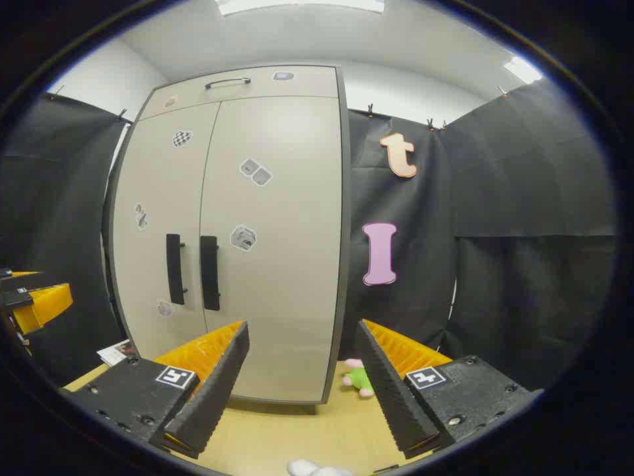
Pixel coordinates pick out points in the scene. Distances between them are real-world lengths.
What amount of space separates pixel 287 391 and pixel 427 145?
138.0cm

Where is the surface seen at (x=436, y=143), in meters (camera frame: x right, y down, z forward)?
(0.712, -0.630, 0.986)

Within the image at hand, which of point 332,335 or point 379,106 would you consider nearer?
point 332,335

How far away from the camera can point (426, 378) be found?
6.3cm

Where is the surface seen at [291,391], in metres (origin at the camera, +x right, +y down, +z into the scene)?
(-0.051, 0.411, 0.375)

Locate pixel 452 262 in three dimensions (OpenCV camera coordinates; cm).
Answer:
(72.9, 14.0, 96.6)

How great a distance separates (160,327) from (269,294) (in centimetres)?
29.2

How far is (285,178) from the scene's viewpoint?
351 millimetres

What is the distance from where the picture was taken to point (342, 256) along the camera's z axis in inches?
14.23

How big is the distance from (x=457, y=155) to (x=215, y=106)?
116.0 cm

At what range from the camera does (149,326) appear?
13.21 inches

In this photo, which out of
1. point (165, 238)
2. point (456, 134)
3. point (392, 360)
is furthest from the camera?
point (456, 134)

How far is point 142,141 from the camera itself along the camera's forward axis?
0.318m

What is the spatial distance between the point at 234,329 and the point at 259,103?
0.453 metres

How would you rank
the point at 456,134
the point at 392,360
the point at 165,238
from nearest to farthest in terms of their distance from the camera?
the point at 392,360, the point at 165,238, the point at 456,134

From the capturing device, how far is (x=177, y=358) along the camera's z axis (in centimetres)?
7.5

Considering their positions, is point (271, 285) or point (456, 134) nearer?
point (271, 285)

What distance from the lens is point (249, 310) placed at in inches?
14.02

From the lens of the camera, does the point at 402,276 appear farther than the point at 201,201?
Yes

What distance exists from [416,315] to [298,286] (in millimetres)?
912

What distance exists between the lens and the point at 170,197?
33.5 centimetres

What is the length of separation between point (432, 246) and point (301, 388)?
92.7cm

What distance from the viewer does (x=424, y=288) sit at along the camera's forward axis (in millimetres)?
970
